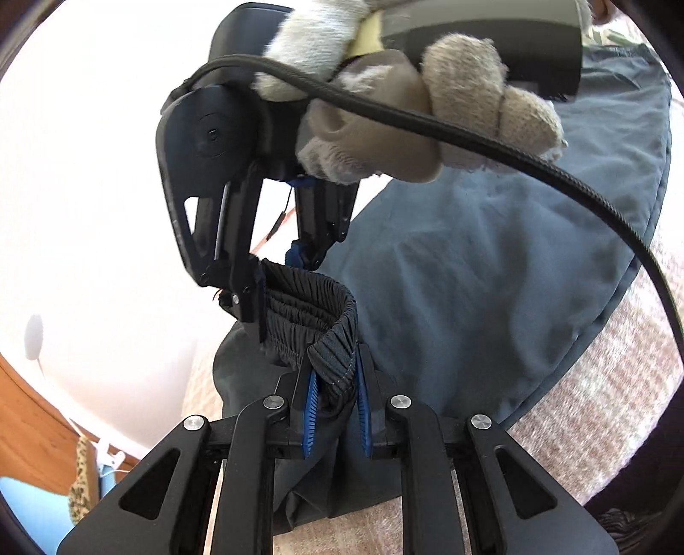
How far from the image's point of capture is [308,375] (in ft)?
0.308

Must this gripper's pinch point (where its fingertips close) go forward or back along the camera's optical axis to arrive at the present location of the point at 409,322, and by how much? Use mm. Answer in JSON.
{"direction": "forward", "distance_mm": 27}

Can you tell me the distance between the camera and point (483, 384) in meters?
0.102

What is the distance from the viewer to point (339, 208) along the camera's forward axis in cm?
17.7

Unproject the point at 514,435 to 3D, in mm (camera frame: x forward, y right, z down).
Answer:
(79, 77, 66)

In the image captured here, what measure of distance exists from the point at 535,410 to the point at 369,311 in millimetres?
131

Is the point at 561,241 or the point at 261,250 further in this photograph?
the point at 261,250

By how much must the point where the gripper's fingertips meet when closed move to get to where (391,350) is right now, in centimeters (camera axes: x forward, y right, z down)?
(2.2, 3.3, 0.6)

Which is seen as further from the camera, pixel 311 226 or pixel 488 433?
pixel 311 226

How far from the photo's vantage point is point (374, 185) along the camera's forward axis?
1.169 feet

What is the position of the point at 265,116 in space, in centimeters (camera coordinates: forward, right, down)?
(8.6, -2.8, -6.6)

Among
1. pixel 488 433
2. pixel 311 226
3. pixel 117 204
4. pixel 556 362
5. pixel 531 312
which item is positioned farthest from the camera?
pixel 117 204

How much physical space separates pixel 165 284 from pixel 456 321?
749mm

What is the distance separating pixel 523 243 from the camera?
0.134m

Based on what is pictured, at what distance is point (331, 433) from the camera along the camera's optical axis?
0.364 feet

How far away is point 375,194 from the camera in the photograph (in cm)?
33.5

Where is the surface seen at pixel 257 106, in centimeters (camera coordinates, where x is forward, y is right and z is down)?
(8.4, -3.2, -7.0)

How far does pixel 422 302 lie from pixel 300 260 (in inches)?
3.37

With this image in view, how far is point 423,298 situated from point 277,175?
11.5 cm

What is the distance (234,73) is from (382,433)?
13.2cm

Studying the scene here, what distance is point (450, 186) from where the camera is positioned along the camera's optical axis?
0.751ft

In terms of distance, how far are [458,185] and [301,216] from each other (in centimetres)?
15.6

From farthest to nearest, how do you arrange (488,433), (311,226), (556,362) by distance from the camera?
(311,226) > (556,362) > (488,433)

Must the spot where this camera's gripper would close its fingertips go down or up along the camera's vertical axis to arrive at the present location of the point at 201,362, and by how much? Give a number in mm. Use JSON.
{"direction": "down", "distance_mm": 102}

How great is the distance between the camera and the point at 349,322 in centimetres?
11.5

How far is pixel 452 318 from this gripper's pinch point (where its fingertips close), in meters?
0.068

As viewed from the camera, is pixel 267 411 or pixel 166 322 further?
pixel 166 322
